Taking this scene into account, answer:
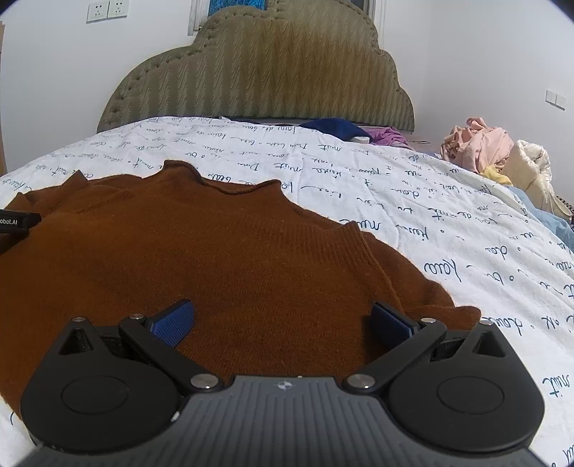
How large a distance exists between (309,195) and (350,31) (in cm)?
143.0

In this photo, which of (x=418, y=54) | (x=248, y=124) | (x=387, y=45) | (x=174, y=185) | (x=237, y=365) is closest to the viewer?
(x=237, y=365)

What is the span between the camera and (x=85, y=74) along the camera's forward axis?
2.133 feet

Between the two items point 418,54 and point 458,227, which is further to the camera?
point 418,54

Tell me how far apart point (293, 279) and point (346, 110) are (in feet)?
5.009

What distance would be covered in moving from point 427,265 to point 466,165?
673mm

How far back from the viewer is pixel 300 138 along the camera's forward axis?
0.514m

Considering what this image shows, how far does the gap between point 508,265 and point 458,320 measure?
166 mm

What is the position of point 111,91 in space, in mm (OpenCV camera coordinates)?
(-668, -576, 752)

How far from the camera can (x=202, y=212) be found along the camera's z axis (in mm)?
242

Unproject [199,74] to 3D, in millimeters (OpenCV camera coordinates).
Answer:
(-344, -671, 894)

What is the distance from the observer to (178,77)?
0.854 m

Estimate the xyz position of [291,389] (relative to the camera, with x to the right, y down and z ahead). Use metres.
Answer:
(0.002, 0.034, 0.054)

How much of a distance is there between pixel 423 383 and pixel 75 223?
269 mm

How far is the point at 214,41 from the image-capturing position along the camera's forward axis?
0.846 metres

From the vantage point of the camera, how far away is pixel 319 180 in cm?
35.8

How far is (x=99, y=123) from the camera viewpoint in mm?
775

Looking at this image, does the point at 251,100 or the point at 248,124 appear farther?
the point at 251,100

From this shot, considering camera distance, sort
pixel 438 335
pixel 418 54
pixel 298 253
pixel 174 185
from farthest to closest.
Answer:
pixel 418 54 > pixel 174 185 > pixel 298 253 > pixel 438 335

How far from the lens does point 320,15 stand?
0.996m

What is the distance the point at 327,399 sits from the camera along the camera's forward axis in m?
0.050

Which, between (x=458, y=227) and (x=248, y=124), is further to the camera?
(x=248, y=124)

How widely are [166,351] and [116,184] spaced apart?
0.918 ft
